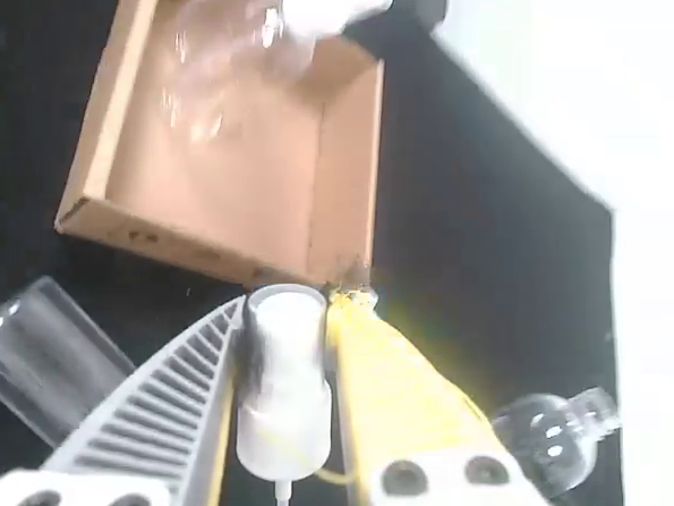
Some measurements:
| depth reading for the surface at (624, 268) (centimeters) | 73 |
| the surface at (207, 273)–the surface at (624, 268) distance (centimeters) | 65 |
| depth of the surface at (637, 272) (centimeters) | 72 |
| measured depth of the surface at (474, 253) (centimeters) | 48 |
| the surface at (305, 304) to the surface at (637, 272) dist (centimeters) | 73 |
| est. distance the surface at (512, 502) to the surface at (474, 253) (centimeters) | 42 |
